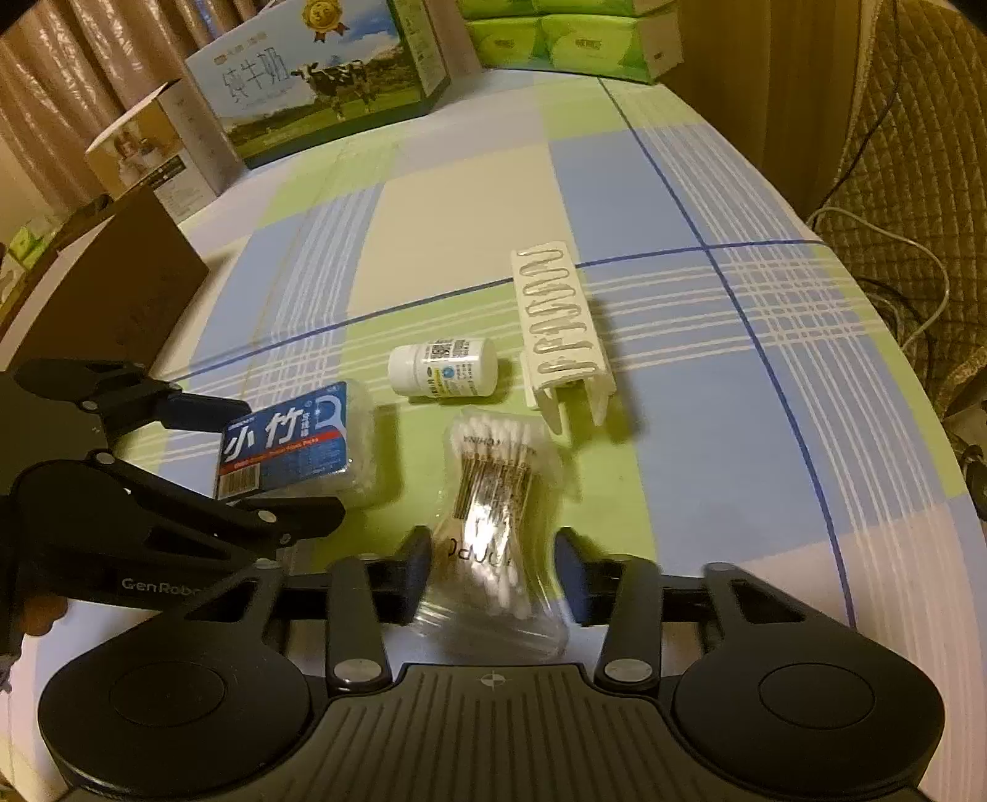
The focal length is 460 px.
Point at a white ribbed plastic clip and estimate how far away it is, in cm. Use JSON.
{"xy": [563, 352], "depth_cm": 16.6}
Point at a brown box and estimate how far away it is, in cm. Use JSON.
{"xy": [115, 290], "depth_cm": 26.7}
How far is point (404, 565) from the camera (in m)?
0.102
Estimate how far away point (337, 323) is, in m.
0.274
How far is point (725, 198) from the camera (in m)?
0.255
